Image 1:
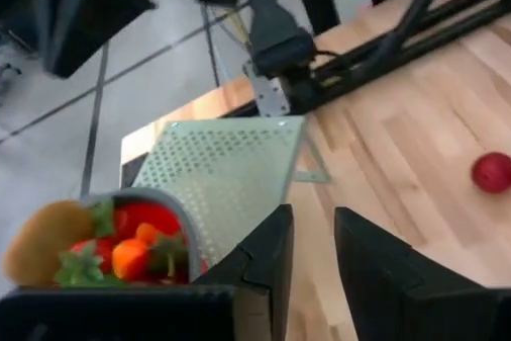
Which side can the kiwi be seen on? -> left
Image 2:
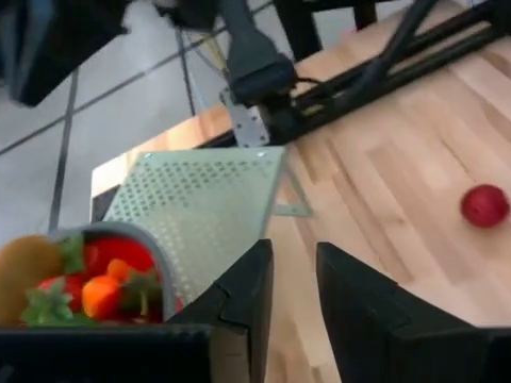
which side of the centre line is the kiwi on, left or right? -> left
